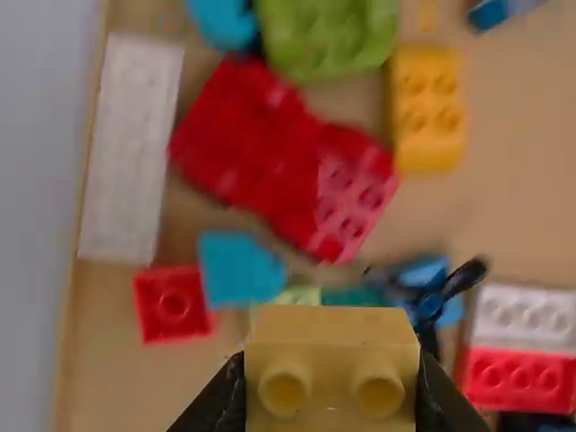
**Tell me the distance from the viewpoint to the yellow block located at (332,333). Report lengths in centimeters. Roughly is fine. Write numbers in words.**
Eight centimetres

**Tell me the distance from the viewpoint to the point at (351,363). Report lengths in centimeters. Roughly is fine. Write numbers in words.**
Eight centimetres

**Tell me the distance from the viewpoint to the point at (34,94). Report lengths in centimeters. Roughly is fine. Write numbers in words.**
Twenty-one centimetres

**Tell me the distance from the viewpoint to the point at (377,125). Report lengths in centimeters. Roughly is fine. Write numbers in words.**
Twenty-two centimetres

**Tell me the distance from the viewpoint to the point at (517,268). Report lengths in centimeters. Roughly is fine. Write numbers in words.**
Twenty-three centimetres

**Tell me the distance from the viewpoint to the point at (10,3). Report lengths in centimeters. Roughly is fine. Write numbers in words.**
Twenty-one centimetres

